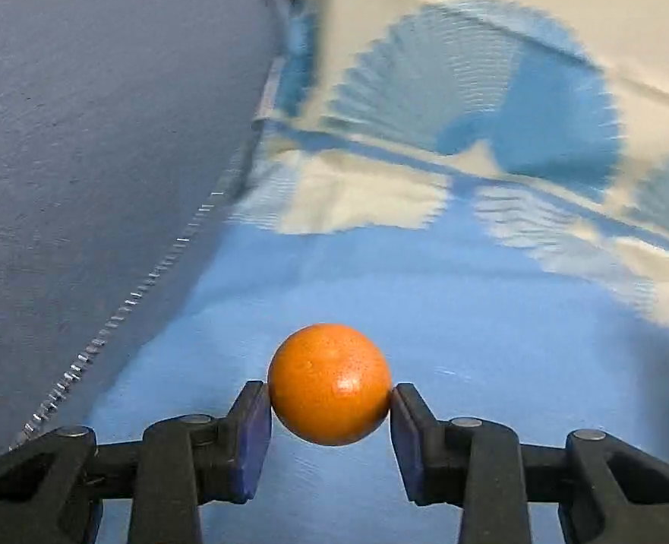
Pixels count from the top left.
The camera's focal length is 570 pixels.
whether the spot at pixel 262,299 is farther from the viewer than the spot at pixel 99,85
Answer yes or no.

Yes.

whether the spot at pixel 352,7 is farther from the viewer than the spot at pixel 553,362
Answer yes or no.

Yes.

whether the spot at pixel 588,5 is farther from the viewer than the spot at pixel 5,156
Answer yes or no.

Yes.

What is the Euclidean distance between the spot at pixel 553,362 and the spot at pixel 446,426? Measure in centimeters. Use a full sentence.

The distance from the spot at pixel 553,362 to the spot at pixel 446,426 is 26.1 centimeters.

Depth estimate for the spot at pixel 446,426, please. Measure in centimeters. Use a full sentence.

The photo places the spot at pixel 446,426 at a depth of 10.9 centimeters.

